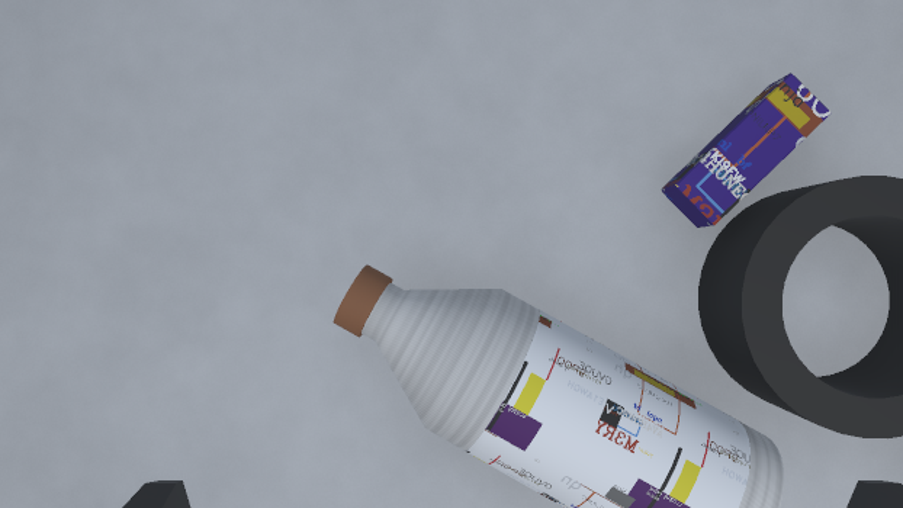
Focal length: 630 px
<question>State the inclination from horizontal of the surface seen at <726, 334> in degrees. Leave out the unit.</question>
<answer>90</answer>
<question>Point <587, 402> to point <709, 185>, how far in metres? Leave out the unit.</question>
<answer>0.120</answer>
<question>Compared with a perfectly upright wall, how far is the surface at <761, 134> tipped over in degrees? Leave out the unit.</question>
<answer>90</answer>
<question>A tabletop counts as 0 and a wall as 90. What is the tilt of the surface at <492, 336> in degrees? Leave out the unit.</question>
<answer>29</answer>
